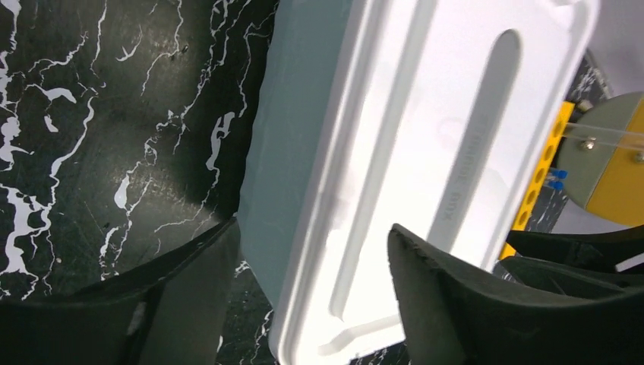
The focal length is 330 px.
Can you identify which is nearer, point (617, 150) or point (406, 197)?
point (406, 197)

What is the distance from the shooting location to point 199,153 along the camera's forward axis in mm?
269

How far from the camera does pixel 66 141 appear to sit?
0.714 ft

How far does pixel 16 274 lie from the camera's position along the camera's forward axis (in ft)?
0.75

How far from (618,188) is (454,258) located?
669 mm

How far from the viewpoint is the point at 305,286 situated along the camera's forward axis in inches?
6.76

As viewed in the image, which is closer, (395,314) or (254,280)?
(395,314)

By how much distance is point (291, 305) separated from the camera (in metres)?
0.18

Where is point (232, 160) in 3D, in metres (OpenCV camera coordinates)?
(-0.073, -0.022, 0.287)

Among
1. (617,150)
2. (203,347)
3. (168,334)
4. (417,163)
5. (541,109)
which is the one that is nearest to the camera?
(168,334)

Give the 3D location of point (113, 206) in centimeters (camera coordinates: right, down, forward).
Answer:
(-15.4, 1.6, 24.7)

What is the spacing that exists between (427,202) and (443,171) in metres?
0.02

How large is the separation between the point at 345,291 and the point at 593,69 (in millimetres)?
751

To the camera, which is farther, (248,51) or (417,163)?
(248,51)

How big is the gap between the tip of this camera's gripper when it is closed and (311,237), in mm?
19

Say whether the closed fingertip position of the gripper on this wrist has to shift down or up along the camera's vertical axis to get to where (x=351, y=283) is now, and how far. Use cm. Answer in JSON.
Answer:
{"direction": "down", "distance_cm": 3.7}

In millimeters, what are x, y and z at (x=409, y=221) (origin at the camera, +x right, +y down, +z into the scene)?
(56, 21, 196)

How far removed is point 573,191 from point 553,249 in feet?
1.30

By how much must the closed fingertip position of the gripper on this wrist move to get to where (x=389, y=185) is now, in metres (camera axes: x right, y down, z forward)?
(0.042, -0.018, 0.026)

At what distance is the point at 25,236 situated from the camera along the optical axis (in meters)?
0.22

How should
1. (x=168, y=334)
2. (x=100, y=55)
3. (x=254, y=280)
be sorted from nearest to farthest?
(x=168, y=334)
(x=100, y=55)
(x=254, y=280)

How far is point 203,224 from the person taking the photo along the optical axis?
0.963 ft

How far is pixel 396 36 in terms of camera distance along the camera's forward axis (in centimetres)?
14.6

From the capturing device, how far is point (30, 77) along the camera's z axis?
0.20 meters

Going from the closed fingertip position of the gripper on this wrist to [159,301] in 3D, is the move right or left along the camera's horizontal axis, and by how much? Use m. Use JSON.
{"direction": "left", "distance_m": 0.032}

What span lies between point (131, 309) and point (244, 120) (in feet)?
0.77

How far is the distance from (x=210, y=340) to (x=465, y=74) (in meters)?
0.18
